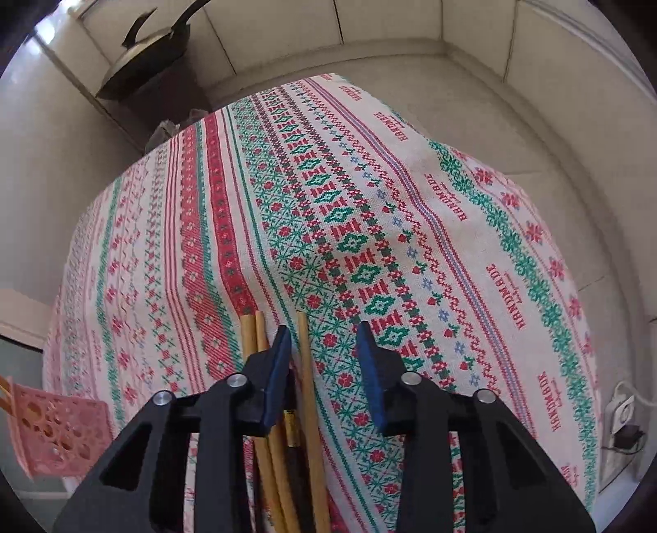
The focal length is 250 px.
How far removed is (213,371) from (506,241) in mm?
191

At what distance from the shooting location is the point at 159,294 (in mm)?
149

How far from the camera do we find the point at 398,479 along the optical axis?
9.1 cm

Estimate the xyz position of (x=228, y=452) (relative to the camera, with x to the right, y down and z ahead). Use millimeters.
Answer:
(-24, 45, 48)

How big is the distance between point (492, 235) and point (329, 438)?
145 mm

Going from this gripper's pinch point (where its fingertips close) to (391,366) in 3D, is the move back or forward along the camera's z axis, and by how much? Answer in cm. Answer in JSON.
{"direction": "back", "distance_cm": 4.7}

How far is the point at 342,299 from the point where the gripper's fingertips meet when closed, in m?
0.02

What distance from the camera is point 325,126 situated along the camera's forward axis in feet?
0.58

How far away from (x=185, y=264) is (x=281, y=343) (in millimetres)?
96

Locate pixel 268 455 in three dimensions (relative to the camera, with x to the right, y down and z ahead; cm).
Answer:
(-2.9, 9.5, 10.3)

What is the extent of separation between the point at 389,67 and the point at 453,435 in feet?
3.29

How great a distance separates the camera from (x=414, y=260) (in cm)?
13.0

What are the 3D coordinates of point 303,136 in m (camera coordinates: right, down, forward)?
(-0.016, -0.104, 0.176)

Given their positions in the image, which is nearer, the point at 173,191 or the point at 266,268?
the point at 266,268

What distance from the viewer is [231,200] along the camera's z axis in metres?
0.16

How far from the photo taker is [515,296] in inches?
4.40

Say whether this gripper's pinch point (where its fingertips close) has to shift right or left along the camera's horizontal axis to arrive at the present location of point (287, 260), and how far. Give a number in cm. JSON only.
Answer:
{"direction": "left", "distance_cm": 2.1}

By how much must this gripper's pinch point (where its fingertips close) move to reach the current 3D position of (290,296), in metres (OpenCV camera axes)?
(-0.019, -0.023, 0.004)

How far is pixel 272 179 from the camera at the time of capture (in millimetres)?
164

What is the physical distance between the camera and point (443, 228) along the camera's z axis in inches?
5.20

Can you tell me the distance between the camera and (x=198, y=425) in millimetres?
64

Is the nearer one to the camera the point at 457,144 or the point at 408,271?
the point at 408,271

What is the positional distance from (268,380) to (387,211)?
0.11 metres

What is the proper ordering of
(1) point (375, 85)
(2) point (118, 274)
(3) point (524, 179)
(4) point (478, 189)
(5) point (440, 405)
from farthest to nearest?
1. (1) point (375, 85)
2. (3) point (524, 179)
3. (2) point (118, 274)
4. (4) point (478, 189)
5. (5) point (440, 405)

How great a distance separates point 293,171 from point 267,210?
34mm

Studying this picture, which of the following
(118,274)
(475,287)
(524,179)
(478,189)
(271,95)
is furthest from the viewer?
(524,179)
